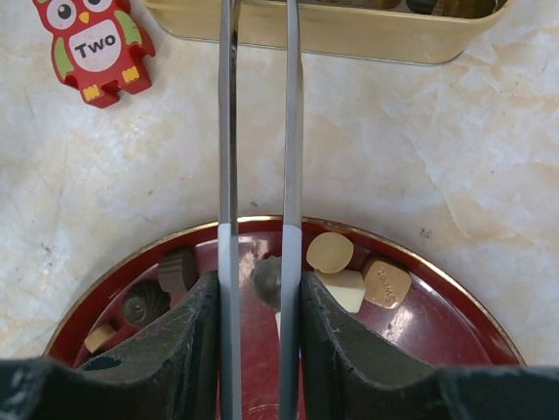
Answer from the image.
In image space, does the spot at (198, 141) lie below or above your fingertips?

The spot at (198, 141) appears above the fingertips in the image.

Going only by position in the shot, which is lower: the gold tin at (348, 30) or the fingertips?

The fingertips are lower in the shot.

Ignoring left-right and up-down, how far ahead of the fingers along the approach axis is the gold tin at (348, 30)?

For the fingertips to be even with the gold tin at (348, 30), the arm must advance 122 mm.

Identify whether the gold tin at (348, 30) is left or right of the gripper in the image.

Compared with the jaws, the gold tin at (348, 30) is off to the right.

